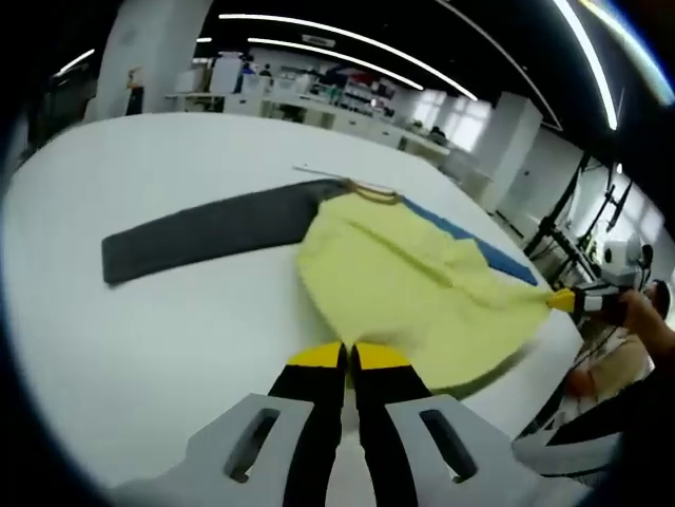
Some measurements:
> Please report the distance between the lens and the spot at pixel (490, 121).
341.5 centimeters
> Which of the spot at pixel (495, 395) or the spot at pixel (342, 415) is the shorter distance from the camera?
the spot at pixel (342, 415)
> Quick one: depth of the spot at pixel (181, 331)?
14.0 centimeters
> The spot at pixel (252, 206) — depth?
30.1 centimeters
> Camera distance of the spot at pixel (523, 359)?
22.6 centimeters
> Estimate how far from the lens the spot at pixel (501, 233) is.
62.6 centimeters
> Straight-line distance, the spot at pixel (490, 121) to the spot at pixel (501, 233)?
455.2 centimeters
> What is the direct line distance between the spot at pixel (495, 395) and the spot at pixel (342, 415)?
18.7 centimeters
